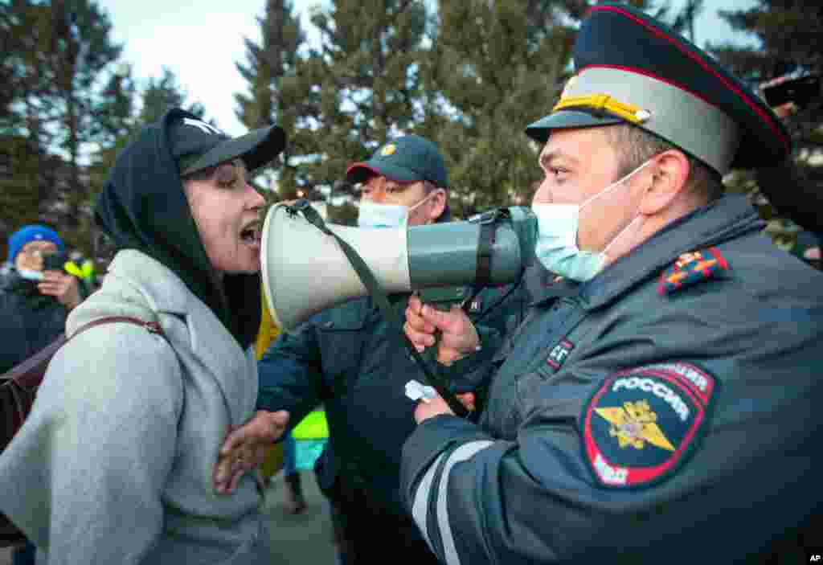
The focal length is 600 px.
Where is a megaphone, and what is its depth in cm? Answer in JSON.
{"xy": [386, 255], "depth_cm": 70.6}
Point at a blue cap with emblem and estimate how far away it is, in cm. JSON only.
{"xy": [404, 163], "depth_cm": 127.1}
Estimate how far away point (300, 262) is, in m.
0.719
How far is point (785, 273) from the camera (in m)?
0.539
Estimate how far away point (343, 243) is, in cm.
70.8
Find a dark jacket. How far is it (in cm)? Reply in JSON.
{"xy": [362, 384], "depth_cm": 95.3}
